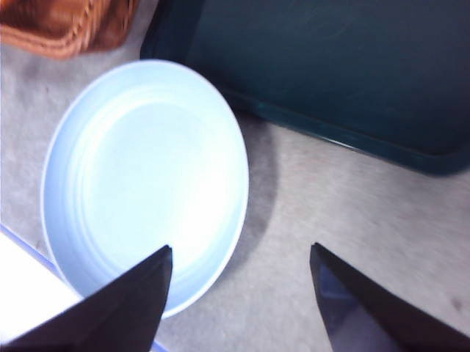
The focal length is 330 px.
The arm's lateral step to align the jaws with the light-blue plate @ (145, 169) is 8.0 cm to the left.
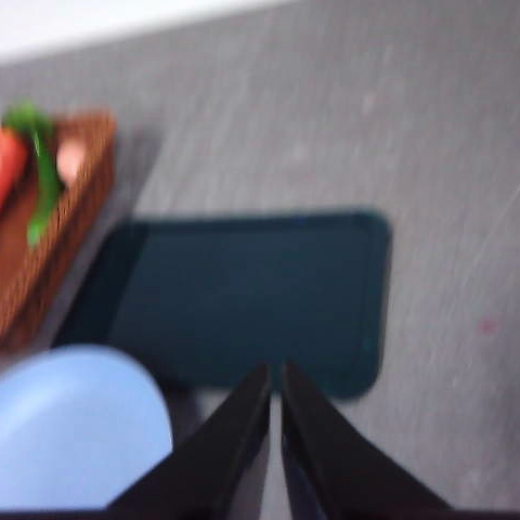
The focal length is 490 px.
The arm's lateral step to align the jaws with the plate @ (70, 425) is 14.8 cm to the left.
